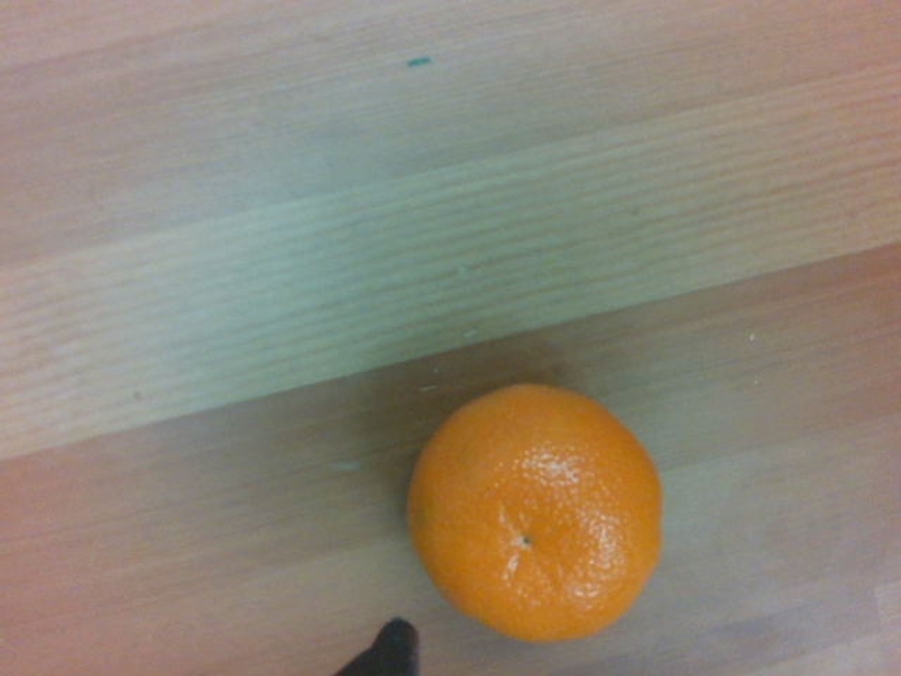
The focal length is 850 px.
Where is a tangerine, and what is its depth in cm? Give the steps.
Pixel: (537, 513)
Opposite edges: (436, 432), (638, 594)
Span in pixels = sqrt((638 - 436)^2 + (594 - 432)^2) = 259 px
Real span ≈ 4.9 cm
Distance = focal length * real span / span in pixels = 850 * 4.9 / 259 = 16.1 cm
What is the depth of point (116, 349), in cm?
18.5
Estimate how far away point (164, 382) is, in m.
0.186
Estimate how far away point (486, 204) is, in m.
0.192
